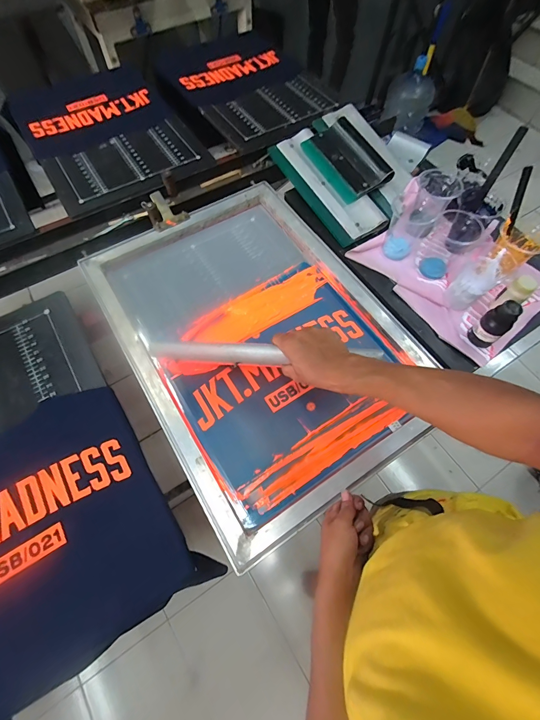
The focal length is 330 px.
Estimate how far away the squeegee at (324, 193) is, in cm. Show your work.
Edge pixels: (287, 139), (366, 237)
Real size ≈ 29.5 cm
Apparent size = √((366 - 287)² + (237 - 139)²) = 126 px
Distance from the camera = focal length × real size / apparent size = 330 × 29.5 / 126 = 77.3 cm
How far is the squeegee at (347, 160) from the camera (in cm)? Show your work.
Edge pixels: (316, 122), (375, 189)
Real size ≈ 21.4 cm
Apparent size = √((375 - 316)² + (189 - 122)²) = 89 px
Distance from the camera = focal length × real size / apparent size = 330 × 21.4 / 89 = 79.3 cm
